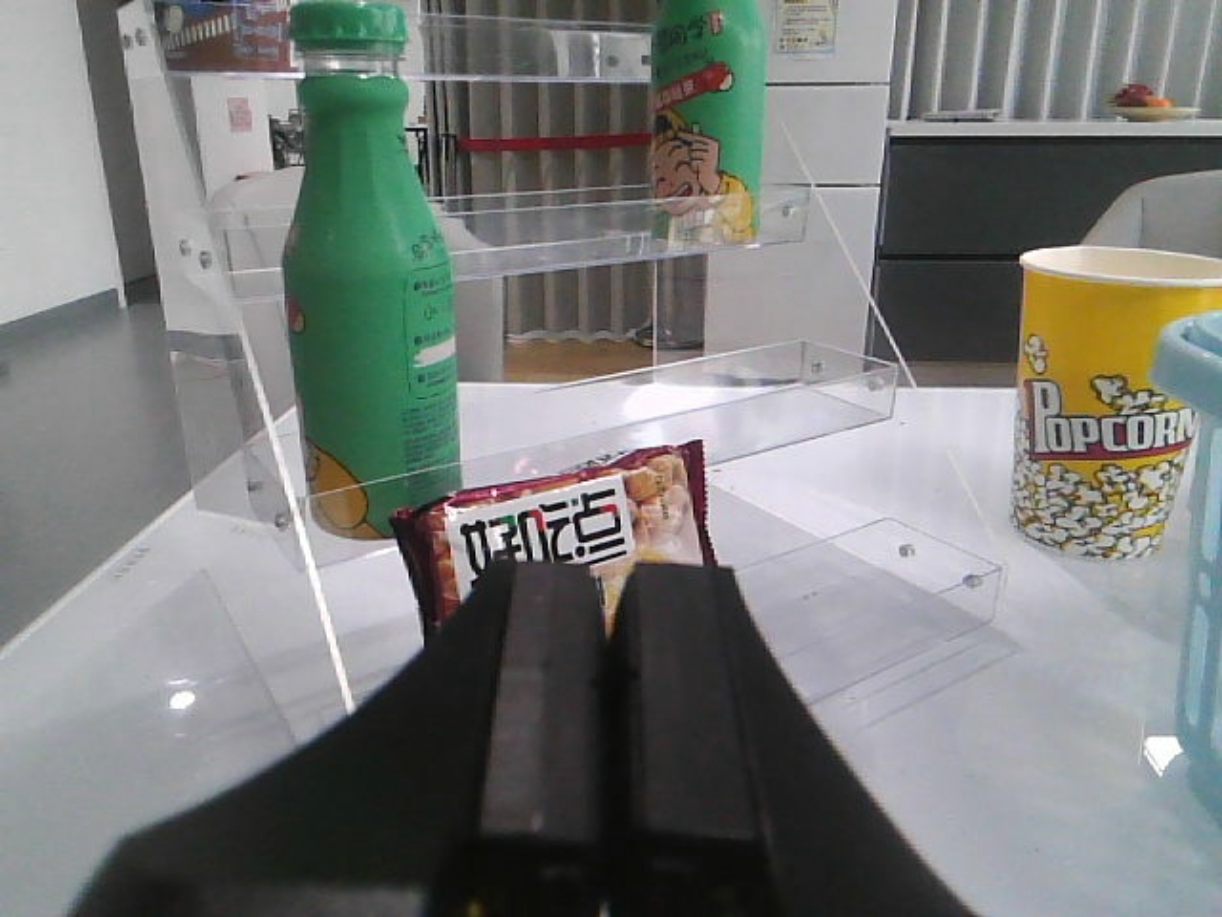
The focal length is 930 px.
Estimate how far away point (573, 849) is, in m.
0.070
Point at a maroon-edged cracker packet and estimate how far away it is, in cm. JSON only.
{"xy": [558, 541], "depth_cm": 37.0}
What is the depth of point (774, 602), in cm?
53.2
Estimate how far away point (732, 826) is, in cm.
6.9
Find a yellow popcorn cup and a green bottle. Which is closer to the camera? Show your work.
Yellow popcorn cup: at (1112, 402), depth ≈ 53.8 cm
Green bottle: at (367, 287), depth ≈ 35.2 cm
Compare the depths: 35.2 < 53.8
Answer: green bottle
